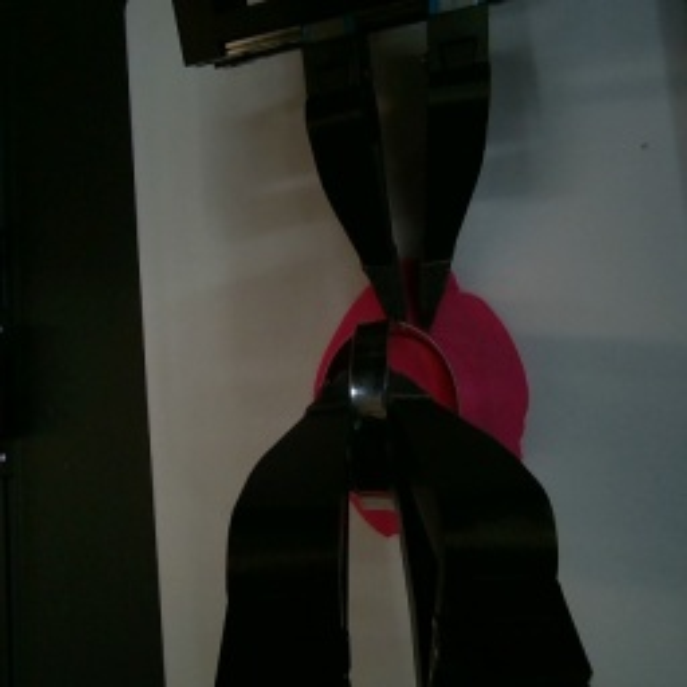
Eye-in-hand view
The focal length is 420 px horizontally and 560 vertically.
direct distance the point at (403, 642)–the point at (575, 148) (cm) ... 18
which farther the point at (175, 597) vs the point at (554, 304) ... point at (175, 597)
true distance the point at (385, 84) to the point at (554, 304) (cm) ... 11
